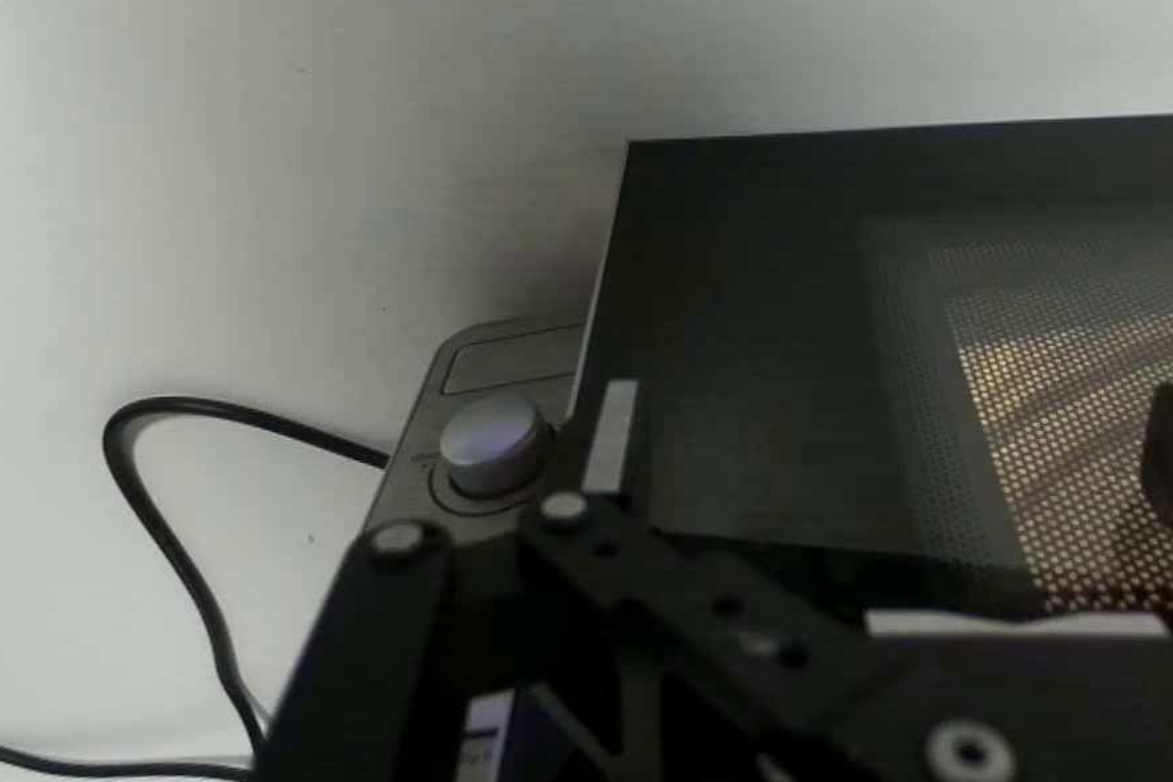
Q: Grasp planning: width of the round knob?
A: 1.2 inches.
